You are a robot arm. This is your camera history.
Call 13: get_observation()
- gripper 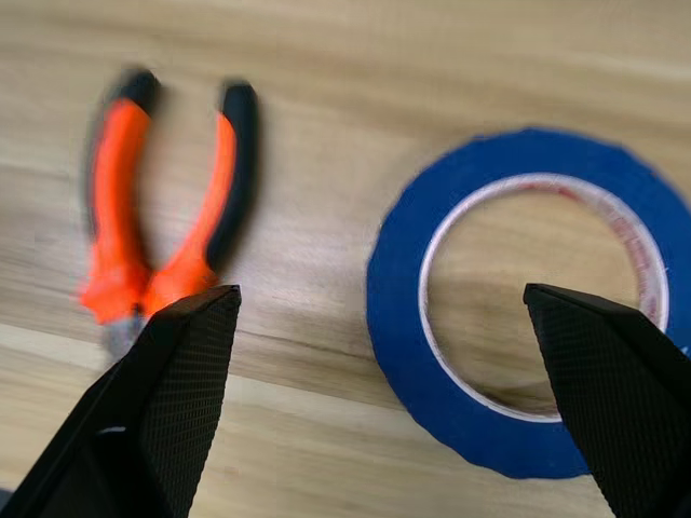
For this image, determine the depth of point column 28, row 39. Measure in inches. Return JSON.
{"answer_in": 6.4}
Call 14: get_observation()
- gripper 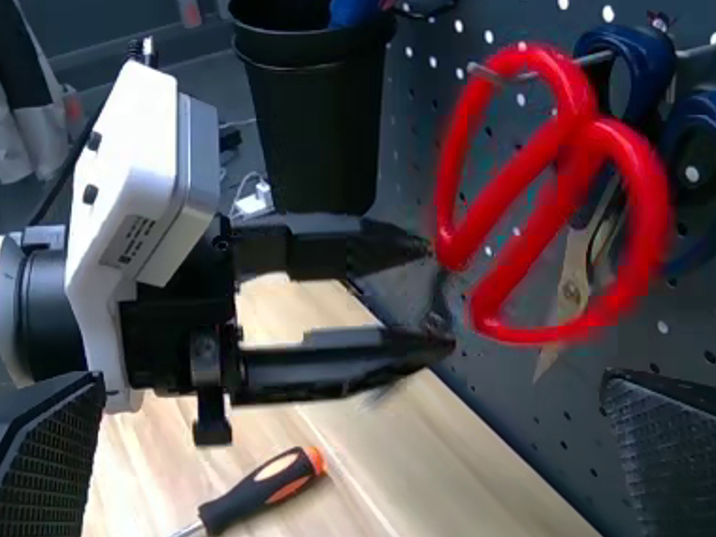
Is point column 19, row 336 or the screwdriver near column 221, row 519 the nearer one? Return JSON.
{"answer": "point column 19, row 336"}
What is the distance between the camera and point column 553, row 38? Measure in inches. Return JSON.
{"answer_in": 12.3}
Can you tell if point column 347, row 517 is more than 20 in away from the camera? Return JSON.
{"answer": false}
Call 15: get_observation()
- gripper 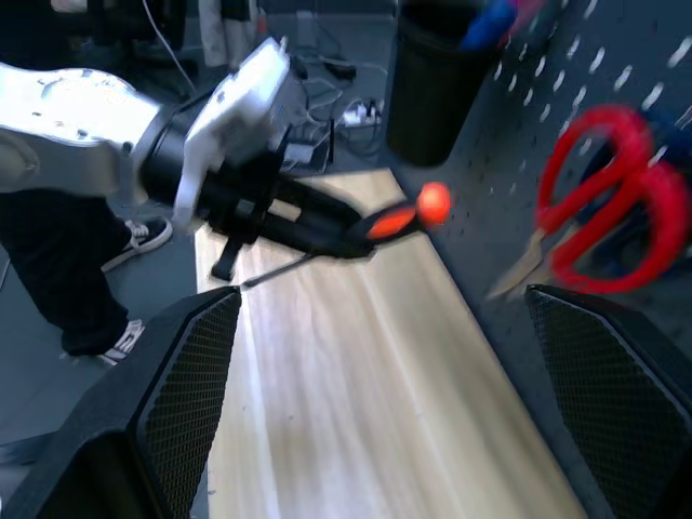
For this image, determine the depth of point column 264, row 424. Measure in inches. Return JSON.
{"answer_in": 14.8}
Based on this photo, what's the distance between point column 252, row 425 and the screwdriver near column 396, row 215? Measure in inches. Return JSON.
{"answer_in": 9.7}
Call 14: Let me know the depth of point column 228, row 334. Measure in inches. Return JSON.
{"answer_in": 8.8}
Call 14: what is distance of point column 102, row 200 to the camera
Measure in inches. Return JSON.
{"answer_in": 7.0}
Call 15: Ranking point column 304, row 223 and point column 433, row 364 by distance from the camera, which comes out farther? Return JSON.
{"answer": "point column 433, row 364"}
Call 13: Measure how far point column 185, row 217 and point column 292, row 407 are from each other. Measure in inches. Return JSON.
{"answer_in": 3.1}
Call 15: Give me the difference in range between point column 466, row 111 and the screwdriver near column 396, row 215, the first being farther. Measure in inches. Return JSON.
{"answer_in": 3.6}
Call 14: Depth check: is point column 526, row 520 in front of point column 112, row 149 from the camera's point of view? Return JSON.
{"answer": false}
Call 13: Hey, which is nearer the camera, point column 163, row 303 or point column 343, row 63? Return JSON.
{"answer": "point column 163, row 303"}
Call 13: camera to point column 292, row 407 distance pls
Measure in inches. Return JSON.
{"answer_in": 5.9}
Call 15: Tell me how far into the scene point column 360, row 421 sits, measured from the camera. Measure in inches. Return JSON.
{"answer_in": 14.9}
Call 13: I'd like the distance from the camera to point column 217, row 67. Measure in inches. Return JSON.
{"answer_in": 6.4}
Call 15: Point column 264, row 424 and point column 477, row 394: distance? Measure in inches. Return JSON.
{"answer_in": 7.8}
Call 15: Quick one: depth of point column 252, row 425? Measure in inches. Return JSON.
{"answer_in": 14.7}
